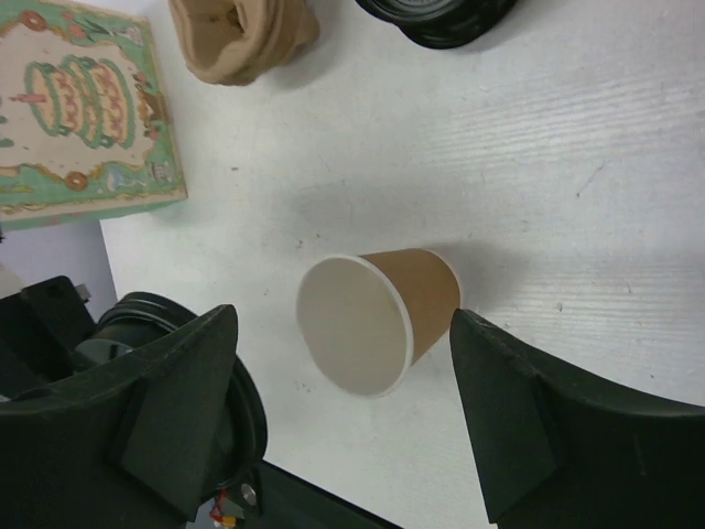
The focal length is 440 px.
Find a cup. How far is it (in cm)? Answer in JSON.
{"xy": [372, 311], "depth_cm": 30.6}
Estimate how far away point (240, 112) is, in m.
0.418
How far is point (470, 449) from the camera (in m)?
0.328
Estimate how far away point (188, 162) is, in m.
0.496
